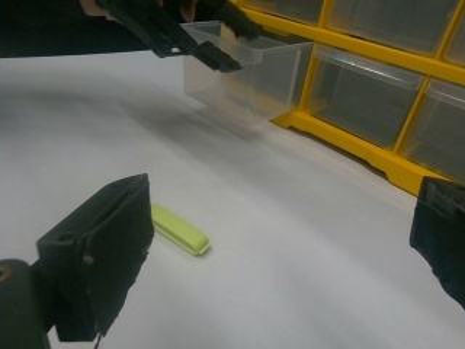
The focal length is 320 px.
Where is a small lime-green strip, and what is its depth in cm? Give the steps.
Location: (172, 226)
Edge pixels: (171, 240), (183, 221)
Size in pixels = sqrt((183 - 171)^2 + (240 - 221)^2) = 22 px
Actual size ≈ 1.6 cm
Depth = focal length * actual size / size in pixels = 320 * 1.6 / 22 = 23.3 cm
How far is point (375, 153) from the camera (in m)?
0.323
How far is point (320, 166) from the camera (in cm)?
33.1
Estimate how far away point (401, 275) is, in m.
0.221
